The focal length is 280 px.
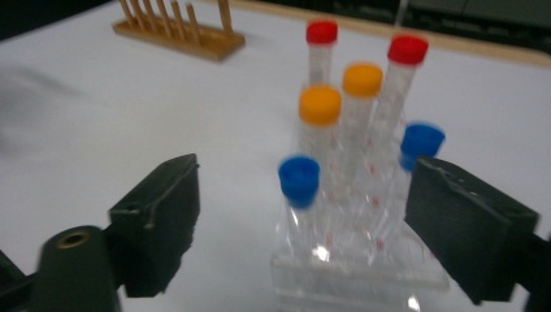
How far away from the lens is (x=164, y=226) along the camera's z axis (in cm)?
6.9

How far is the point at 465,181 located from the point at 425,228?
0.063 feet

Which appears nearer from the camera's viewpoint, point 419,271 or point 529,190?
point 419,271

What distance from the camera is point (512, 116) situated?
304 mm

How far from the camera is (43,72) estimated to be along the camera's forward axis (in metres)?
0.41

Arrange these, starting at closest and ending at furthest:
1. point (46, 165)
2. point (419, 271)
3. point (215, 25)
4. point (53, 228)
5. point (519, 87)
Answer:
point (419, 271) < point (53, 228) < point (46, 165) < point (519, 87) < point (215, 25)

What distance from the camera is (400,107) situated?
0.612ft

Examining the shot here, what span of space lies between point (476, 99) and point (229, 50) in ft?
1.08

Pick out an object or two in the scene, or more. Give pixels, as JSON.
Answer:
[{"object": "blue-capped tube", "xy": [299, 178]}]

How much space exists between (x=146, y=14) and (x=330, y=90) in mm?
477

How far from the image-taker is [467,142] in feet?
0.92

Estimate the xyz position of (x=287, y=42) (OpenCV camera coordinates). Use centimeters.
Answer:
(2.0, -18.1, 44.9)

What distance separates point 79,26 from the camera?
0.53 metres

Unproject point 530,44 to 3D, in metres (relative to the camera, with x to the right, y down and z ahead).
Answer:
(1.463, -0.634, 1.609)

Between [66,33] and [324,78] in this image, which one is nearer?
[324,78]

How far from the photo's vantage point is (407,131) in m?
0.12

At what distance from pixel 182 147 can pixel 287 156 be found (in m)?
0.11

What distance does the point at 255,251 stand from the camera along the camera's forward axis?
0.21 m
